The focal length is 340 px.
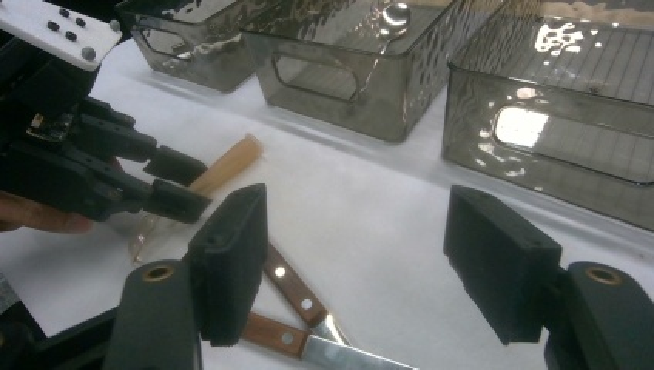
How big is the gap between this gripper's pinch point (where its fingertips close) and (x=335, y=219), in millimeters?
120

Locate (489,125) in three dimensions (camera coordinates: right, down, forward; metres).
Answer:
(0.100, -0.037, 0.205)

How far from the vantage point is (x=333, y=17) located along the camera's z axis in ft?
1.253

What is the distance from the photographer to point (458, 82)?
0.650 feet

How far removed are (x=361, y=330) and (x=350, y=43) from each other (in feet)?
1.059

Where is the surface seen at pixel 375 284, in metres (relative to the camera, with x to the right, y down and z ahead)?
(0.029, 0.058, 0.196)

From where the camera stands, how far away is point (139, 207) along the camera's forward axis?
205 mm

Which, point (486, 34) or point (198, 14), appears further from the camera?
point (198, 14)

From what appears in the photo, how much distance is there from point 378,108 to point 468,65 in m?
0.066

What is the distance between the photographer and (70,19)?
167 mm

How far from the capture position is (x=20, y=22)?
0.149m

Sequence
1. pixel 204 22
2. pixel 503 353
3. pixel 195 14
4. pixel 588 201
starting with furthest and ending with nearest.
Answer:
pixel 195 14
pixel 204 22
pixel 588 201
pixel 503 353

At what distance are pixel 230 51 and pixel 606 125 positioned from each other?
12.45 inches

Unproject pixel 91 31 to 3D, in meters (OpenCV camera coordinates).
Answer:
(-0.120, -0.079, 0.170)

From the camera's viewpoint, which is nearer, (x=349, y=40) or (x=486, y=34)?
(x=486, y=34)

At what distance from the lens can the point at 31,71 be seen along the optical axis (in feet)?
0.516

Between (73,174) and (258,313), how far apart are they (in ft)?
0.409

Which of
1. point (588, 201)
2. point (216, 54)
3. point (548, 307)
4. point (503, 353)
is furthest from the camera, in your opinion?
point (216, 54)

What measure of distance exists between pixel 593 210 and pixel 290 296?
7.41 inches

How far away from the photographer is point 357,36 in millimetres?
402

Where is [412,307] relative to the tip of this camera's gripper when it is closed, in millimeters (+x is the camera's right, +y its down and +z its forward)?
(38, 61, 72)

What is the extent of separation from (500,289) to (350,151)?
0.206 meters

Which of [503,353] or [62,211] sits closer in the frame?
[503,353]

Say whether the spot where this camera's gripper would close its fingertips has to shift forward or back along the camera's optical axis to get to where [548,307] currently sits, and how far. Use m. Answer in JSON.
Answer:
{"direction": "back", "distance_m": 0.044}

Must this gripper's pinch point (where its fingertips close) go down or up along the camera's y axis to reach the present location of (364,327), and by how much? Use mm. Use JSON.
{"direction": "down", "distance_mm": 70}

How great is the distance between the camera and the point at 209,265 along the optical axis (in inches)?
2.64

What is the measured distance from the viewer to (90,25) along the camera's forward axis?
0.560 ft
